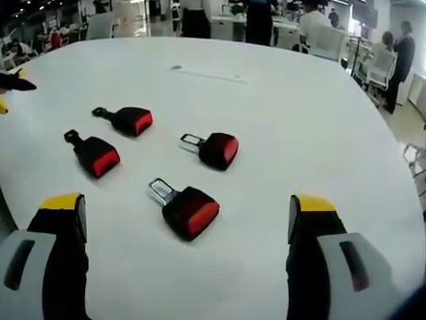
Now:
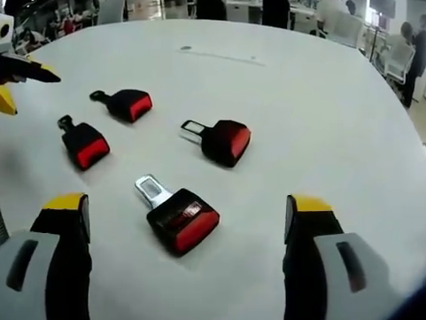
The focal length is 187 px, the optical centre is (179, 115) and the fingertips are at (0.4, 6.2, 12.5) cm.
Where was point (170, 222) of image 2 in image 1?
[181, 212]
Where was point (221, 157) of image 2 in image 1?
[216, 163]
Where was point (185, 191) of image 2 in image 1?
[191, 189]
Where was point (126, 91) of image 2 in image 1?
[128, 109]
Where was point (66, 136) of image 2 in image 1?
[77, 149]
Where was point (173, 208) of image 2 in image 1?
[182, 202]
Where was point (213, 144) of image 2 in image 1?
[208, 153]
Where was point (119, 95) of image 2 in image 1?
[122, 112]
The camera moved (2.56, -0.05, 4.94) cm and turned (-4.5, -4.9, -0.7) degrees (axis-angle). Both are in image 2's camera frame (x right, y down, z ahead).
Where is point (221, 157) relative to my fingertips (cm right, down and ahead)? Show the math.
In image 1: (216, 163)
Lens distortion: small
Corrected for the turn = (216, 163) rotated by (4.5, 4.9, 0.7) degrees = (232, 149)
Parallax in x = 232 - 221 = 11 px
Pixels from centre = 232 - 179 = 53 px
Depth = (focal length · move right - pixels from centre · move ahead) / parallax = (187 · 2.56 - 53 · 4.94) / 11 = (478.72 - 261.82) / 11 = 216.9 / 11 = 19.7 cm
Right of the camera ≈ 4.6 cm
Down from the camera ≈ 4.6 cm
From the fingertips = (right, down, depth) - fingertips = (4.6, 4.6, 19.7) - (0.4, 6.2, 12.5) = (4.2, -1.6, 7.2) cm
Would closing now pinch that exact spot? no
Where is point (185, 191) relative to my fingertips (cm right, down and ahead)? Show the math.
In image 1: (191, 189)
Lens distortion: small
Corrected for the turn = (191, 189) rotated by (4.5, 4.9, 0.7) degrees = (206, 173)
Parallax in x = 206 - 185 = 21 px
Pixels from centre = 206 - 179 = 27 px
Depth = (focal length · move right - pixels from centre · move ahead) / parallax = (187 · 2.56 - 27 · 4.94) / 21 = (478.72 - 133.38) / 21 = 345.34 / 21 = 16.4 cm
Right of the camera ≈ 0.6 cm
Down from the camera ≈ 7.2 cm
From the fingertips = (right, down, depth) - fingertips = (0.6, 7.2, 16.4) - (0.4, 6.2, 12.5) = (0.2, 1.0, 3.9) cm
Would closing now pinch that exact spot? no
